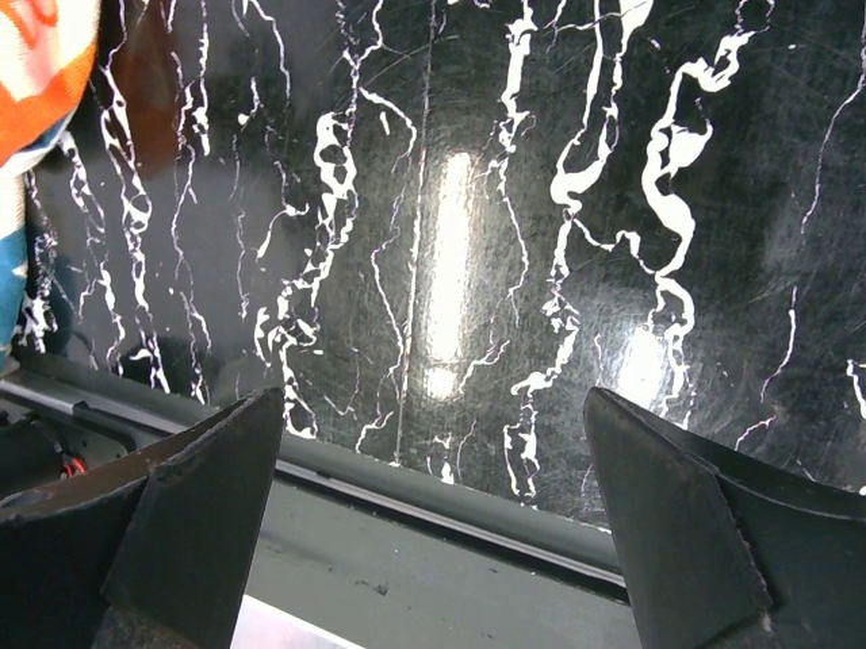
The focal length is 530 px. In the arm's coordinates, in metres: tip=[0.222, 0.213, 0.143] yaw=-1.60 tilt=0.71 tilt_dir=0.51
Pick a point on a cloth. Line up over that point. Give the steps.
Cloth: pixel (46, 34)
Spot straight below the gripper: (540, 302)
Gap right in the image ≈ -0.277 m
Gap up in the image ≈ 0.140 m
Image right, in the arm's axes = (cos(yaw), sin(yaw)) = (cos(-1.60), sin(-1.60)) = (-0.029, -1.000)
Image up, in the arm's axes = (-sin(yaw), cos(yaw)) = (1.000, -0.029)
Move = gap right · image right + gap up · image up = -0.277 · (-0.029, -1.000) + 0.140 · (1.000, -0.029) = (0.148, 0.273) m
Target = tip + move = (0.222, 0.213) + (0.148, 0.273) = (0.370, 0.486) m
Distance to move = √(0.148² + 0.273²) = 0.311 m
Lined up to begin with (within 0.02 m)? 0.311 ≥ 0.02, so no
